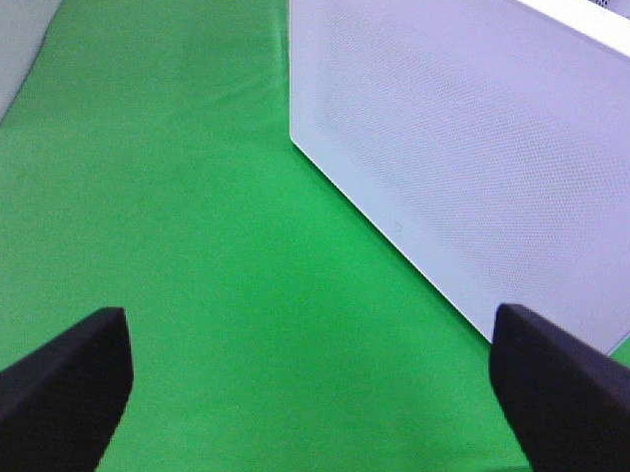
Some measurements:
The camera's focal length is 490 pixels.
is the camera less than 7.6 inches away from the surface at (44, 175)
No
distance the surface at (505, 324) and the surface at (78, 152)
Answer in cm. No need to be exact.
Around 49 centimetres.
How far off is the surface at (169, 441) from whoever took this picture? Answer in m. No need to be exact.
0.34 metres from the camera.
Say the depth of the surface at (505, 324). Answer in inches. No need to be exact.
Depth: 5 inches.
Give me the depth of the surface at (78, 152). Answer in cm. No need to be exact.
Maybe 50 centimetres.
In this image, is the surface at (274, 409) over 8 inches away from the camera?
Yes
